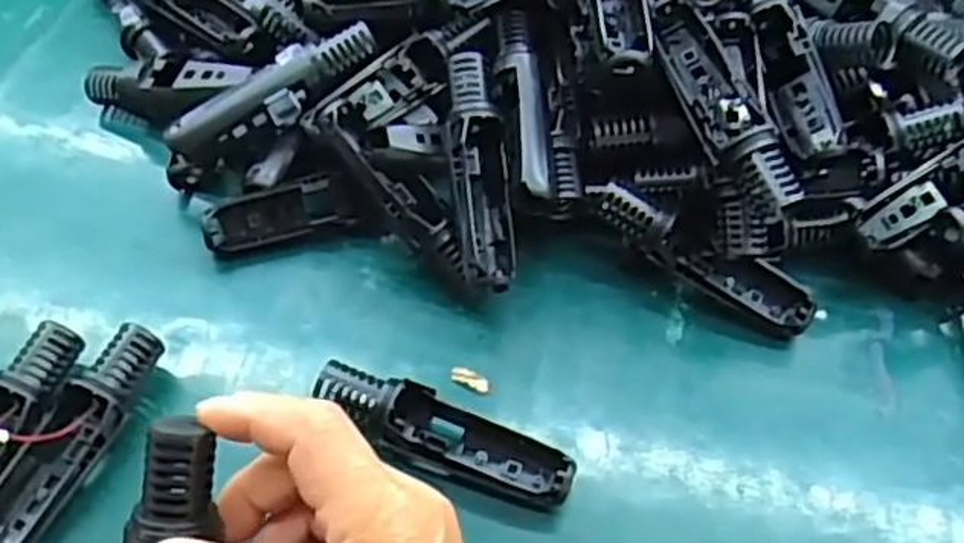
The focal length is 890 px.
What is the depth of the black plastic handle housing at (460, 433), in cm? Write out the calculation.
Endpoints: (316, 378), (565, 499)
True span ≈ 12.5 cm
Span in pixels = √((565 - 316)² + (499 - 378)²) = 277 px
Depth = focal length · true span / span in pixels = 890 · 12.5 / 277 = 40.2 cm
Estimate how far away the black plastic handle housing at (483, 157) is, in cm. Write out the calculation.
Endpoints: (468, 51), (491, 291)
True span ≈ 12.1 cm
Span in pixels = √((491 - 468)² + (291 - 51)²) = 241 px
Depth = focal length · true span / span in pixels = 890 · 12.1 / 241 = 44.7 cm
